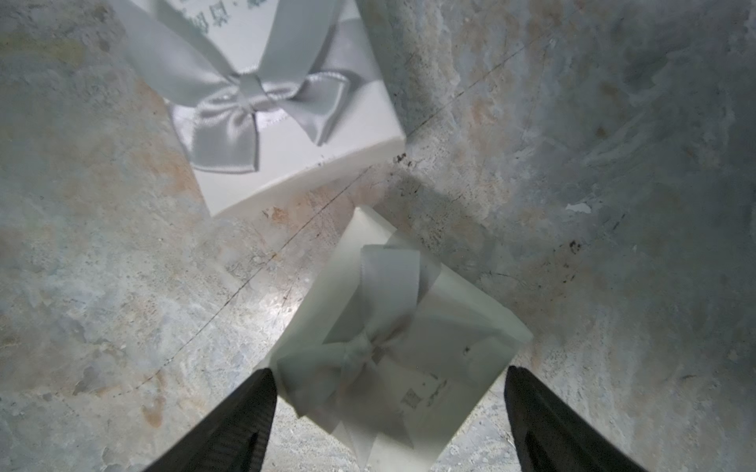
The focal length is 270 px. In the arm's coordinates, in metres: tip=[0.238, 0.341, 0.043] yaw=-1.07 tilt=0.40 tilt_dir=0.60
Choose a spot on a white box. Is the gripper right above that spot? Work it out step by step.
White box: pixel (429, 430)
Where the gripper would land: (389, 337)
Error right in the picture ≈ 0.015 m
Error up in the picture ≈ -0.013 m
Picture right, in the arm's axes = (cos(yaw), sin(yaw)) = (cos(-1.07), sin(-1.07)) = (0.480, -0.877)
Picture up, in the arm's axes = (-sin(yaw), cos(yaw)) = (0.877, 0.480)
Move = error right × picture right + error up × picture up = 0.015 × (0.480, -0.877) + (-0.013) × (0.877, 0.480) = (-0.004, -0.019) m
Goal = tip + move = (0.238, 0.341) + (-0.004, -0.019) = (0.234, 0.322) m
Length of the move = √((-0.004)² + (-0.019)²) = 0.019 m
Lined up (within 0.02 m)? 0.019 < 0.02, so yes
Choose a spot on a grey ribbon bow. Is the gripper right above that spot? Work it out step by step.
Grey ribbon bow: pixel (182, 66)
Where the gripper would land: (389, 337)
Error right in the picture ≈ -0.068 m
Error up in the picture ≈ 0.101 m
Picture right, in the arm's axes = (cos(yaw), sin(yaw)) = (cos(-1.07), sin(-1.07)) = (0.480, -0.877)
Picture up, in the arm's axes = (-sin(yaw), cos(yaw)) = (0.877, 0.480)
Move = error right × picture right + error up × picture up = -0.068 × (0.480, -0.877) + 0.101 × (0.877, 0.480) = (0.056, 0.108) m
Goal = tip + move = (0.238, 0.341) + (0.056, 0.108) = (0.294, 0.449) m
Length of the move = √(0.056² + 0.108²) = 0.122 m
Lined up (within 0.02 m)? 0.122 ≥ 0.02, so no
